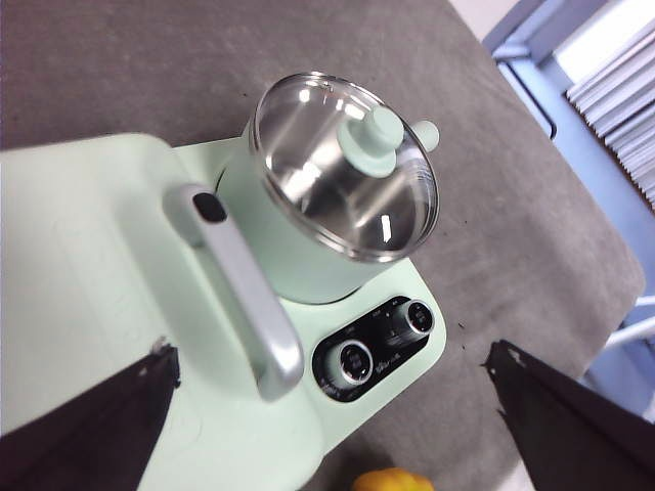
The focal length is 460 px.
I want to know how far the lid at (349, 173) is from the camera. 13.4 inches
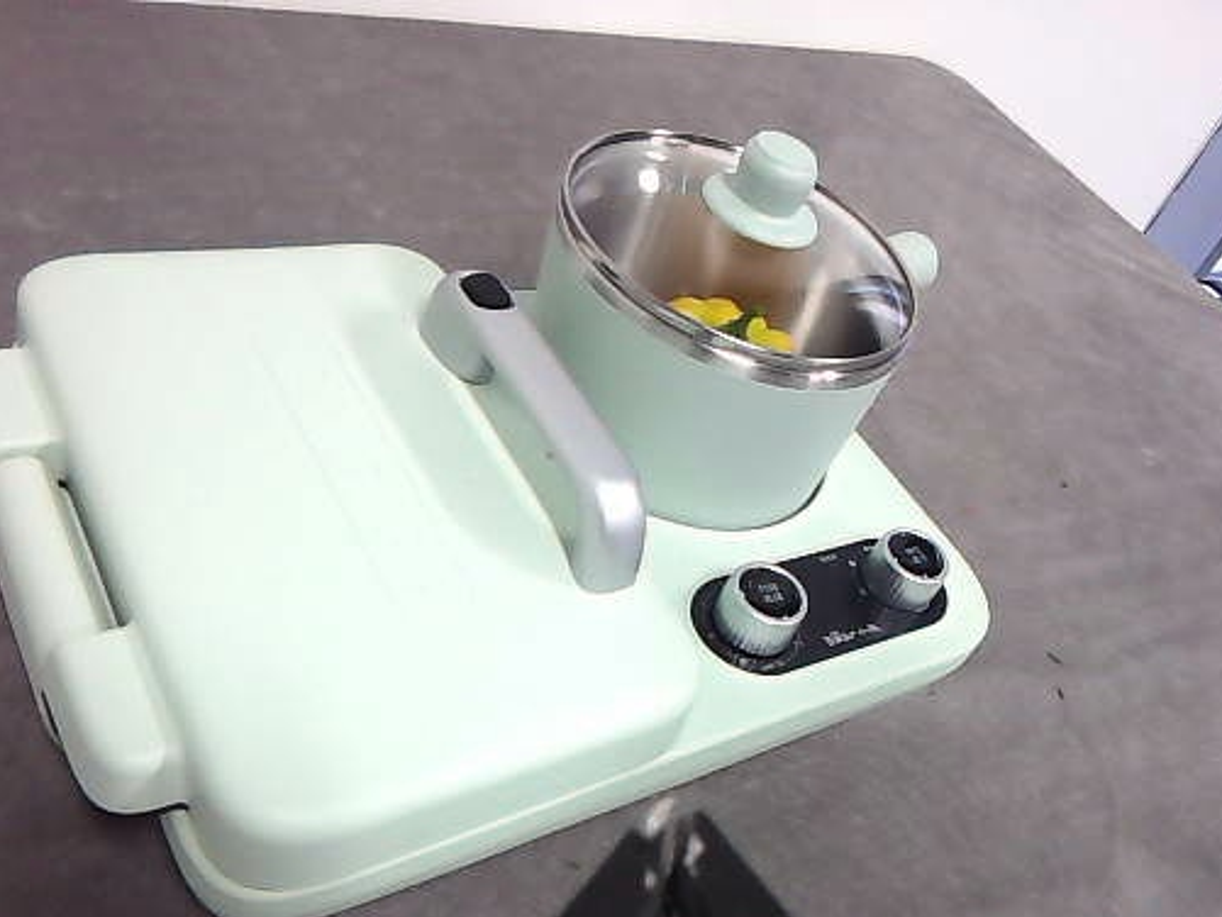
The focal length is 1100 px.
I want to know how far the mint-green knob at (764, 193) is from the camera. 16.8 inches
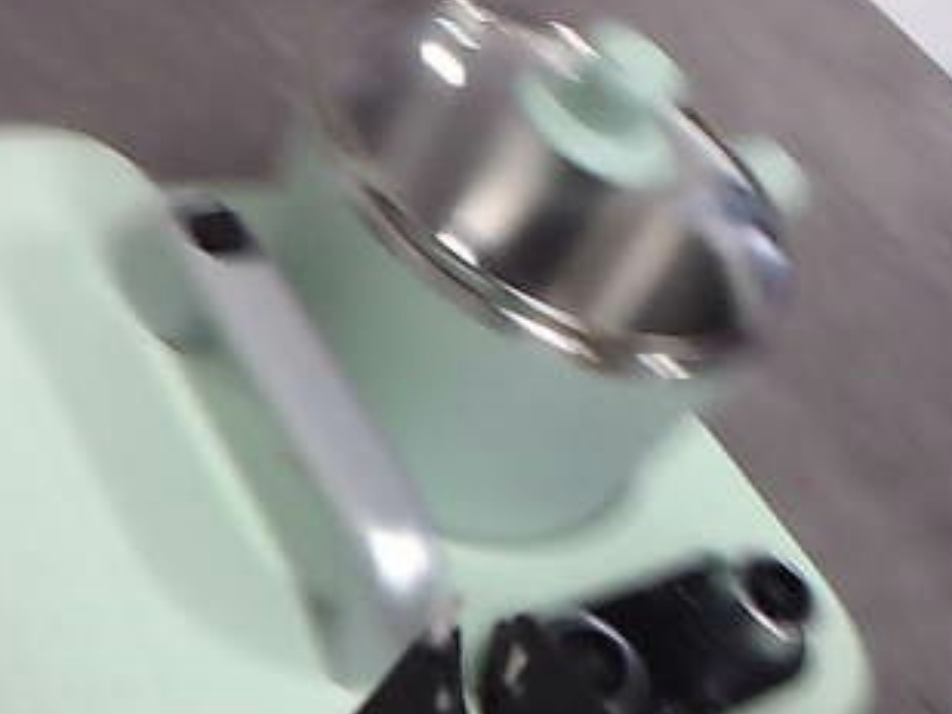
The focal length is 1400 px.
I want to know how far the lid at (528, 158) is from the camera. 16.6 inches
